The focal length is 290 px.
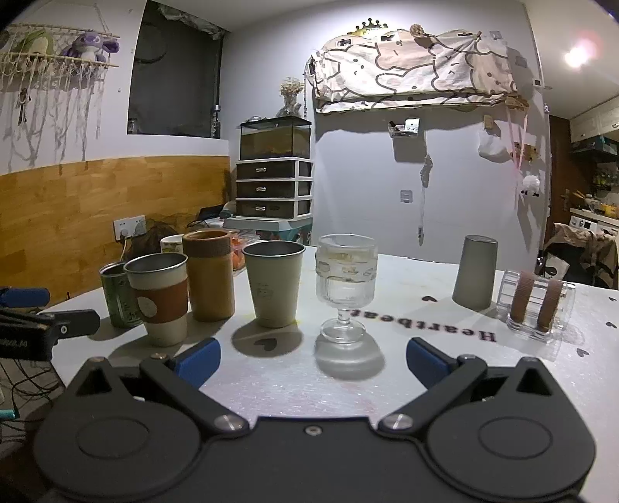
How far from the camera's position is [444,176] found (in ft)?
3.707

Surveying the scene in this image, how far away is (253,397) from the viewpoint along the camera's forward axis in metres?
0.250

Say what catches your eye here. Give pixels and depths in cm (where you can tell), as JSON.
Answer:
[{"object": "white table", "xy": [406, 371]}, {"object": "stemmed glass", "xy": [346, 286]}, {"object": "grey cup", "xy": [475, 272], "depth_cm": 42.4}]

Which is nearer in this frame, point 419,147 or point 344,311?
point 344,311

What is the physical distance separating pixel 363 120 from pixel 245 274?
1.004 meters

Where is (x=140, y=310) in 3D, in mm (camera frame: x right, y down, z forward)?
(-213, 50, 300)

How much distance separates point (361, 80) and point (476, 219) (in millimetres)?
820

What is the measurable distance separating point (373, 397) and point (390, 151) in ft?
3.900

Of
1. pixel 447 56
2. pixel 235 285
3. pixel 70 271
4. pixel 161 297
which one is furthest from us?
pixel 447 56

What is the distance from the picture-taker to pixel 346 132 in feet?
4.137

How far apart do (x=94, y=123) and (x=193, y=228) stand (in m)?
0.731

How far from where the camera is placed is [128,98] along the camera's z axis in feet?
2.979

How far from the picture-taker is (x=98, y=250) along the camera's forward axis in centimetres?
94.5

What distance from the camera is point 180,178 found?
1.294 meters

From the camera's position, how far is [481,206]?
3.564 feet

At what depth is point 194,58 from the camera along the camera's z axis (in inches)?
48.70

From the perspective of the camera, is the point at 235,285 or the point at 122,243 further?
the point at 122,243

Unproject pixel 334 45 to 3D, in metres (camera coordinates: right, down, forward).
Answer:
(0.094, -1.128, 1.128)
